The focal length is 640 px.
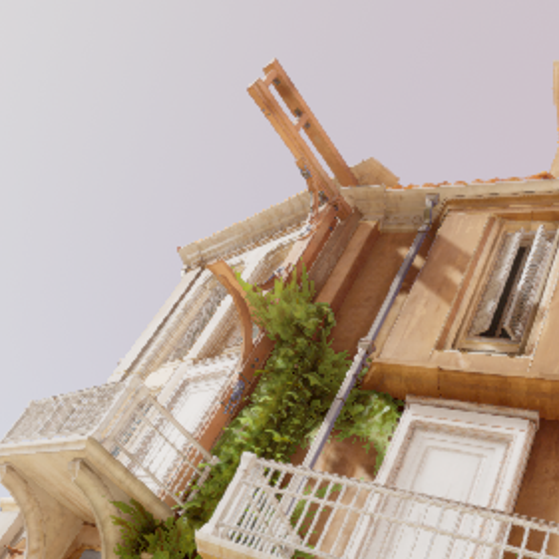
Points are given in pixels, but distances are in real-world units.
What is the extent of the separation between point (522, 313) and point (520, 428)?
7.02 feet

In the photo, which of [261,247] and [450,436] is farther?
[261,247]

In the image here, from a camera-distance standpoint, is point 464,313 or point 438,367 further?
point 464,313

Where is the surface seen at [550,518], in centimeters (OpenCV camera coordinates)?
(312, 283, 755)

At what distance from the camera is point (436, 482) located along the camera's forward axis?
821 centimetres

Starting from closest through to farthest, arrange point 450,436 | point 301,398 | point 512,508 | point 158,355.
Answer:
point 512,508
point 450,436
point 301,398
point 158,355

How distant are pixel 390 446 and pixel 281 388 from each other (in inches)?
82.9

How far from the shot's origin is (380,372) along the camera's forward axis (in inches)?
375

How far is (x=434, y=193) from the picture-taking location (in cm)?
1264

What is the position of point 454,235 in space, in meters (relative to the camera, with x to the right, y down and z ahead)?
(2.84, -0.61, 11.43)

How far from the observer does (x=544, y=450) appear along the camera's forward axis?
8.30 metres

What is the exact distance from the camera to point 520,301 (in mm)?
9934

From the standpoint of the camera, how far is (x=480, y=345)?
9.65 meters

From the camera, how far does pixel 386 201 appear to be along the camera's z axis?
1321cm

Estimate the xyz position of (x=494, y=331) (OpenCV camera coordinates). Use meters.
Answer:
(3.15, 0.87, 10.06)

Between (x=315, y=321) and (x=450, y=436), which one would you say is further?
(x=315, y=321)

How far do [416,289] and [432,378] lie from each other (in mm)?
1921

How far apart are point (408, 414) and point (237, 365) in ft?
11.5

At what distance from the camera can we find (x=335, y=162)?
13.5 m

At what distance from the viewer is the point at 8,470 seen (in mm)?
9524

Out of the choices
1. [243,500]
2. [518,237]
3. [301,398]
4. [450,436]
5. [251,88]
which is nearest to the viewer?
[243,500]

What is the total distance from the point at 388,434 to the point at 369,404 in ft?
2.16

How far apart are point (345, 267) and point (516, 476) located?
17.3 ft
